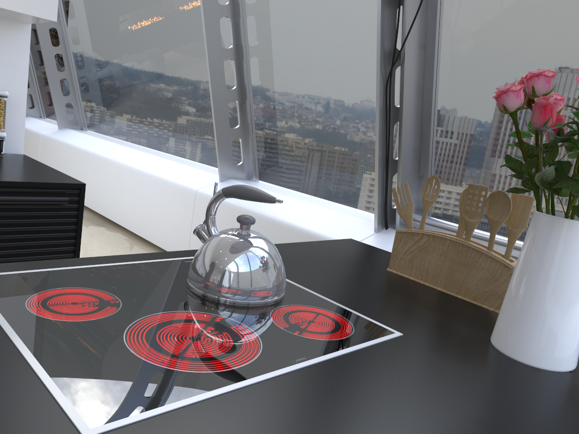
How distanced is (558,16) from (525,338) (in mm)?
1785

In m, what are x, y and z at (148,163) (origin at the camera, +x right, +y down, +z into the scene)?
(-1.29, -0.49, 4.60)

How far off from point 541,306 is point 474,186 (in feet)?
1.47

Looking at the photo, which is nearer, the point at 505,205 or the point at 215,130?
the point at 505,205

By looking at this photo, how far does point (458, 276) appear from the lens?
1.33m

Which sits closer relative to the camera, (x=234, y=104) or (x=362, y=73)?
(x=362, y=73)

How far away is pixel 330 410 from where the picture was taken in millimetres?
692

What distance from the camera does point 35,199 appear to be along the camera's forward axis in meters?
1.96

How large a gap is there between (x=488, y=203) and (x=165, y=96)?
4.05 m

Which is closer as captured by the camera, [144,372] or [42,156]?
[144,372]

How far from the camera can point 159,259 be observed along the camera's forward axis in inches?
48.9

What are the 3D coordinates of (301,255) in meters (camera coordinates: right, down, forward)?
(0.04, 0.11, 1.50)

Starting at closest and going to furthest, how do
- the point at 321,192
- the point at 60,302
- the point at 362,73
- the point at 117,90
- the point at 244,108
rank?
the point at 60,302 → the point at 362,73 → the point at 321,192 → the point at 244,108 → the point at 117,90

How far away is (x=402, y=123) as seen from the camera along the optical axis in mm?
2657

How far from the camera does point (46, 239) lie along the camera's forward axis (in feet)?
6.72

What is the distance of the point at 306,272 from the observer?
1.33 m

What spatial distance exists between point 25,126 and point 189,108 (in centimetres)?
343

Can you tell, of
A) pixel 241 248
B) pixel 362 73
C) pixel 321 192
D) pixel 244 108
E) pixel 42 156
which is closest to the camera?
pixel 241 248

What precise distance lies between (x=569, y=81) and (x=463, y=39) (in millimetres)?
553

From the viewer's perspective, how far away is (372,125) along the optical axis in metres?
3.07

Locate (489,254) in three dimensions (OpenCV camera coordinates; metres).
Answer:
(0.51, 0.10, 1.27)

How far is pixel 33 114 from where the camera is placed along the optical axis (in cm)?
752

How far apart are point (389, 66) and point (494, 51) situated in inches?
19.9
